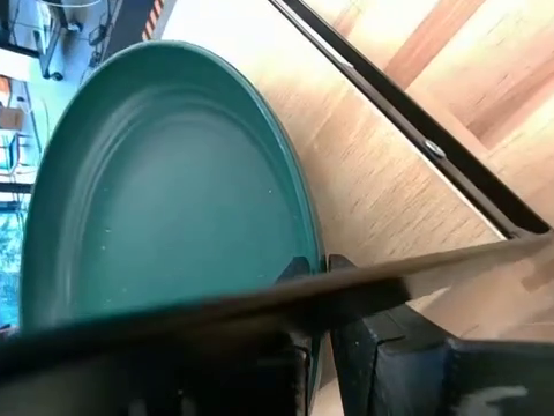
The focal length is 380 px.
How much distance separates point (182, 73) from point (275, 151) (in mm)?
65

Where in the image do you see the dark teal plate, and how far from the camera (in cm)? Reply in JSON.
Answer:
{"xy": [162, 184], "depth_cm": 19.7}

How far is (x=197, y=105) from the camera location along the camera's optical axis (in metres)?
0.175

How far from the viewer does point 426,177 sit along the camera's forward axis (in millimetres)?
150

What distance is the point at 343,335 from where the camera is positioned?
0.079 meters

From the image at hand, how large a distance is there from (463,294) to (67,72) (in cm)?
386.3

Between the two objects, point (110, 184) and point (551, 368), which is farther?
point (110, 184)

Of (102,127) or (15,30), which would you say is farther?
(15,30)

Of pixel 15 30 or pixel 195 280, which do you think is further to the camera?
pixel 15 30

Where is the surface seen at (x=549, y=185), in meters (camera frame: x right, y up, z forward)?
(0.091, 0.008, 0.123)

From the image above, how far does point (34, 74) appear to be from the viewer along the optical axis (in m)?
3.661

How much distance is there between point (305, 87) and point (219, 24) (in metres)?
0.093

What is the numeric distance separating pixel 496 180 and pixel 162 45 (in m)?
0.147

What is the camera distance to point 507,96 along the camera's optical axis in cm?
13.2

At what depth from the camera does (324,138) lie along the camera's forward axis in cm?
18.6

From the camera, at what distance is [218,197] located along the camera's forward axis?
172 mm

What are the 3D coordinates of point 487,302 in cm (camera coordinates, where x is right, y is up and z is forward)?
(7.7, -3.4, 13.5)

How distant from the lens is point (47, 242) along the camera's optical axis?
8.72 inches
